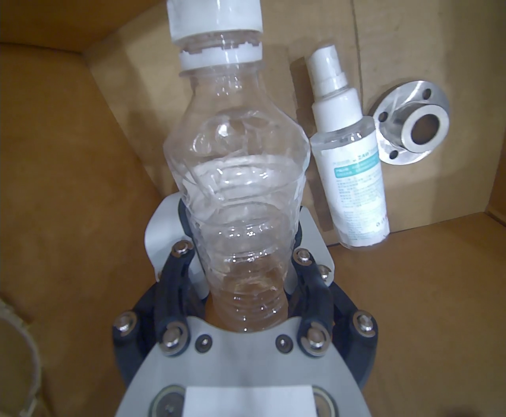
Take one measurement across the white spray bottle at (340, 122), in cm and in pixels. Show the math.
Real span ≈ 12.6 cm
Endpoints: (329, 46), (359, 247)
Span in the image = √((359 - 329)² + (247 - 46)²) = 203 px
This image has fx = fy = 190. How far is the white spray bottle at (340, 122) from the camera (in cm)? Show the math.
Depth = focal length · real span / span in the image = 190 · 12.6 / 203 = 11.8 cm
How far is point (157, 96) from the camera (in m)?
0.13
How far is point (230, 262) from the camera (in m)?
0.09
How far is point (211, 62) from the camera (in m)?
0.06
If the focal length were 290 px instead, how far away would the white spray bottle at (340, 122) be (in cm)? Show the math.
Depth = focal length · real span / span in the image = 290 · 12.6 / 203 = 18.0 cm
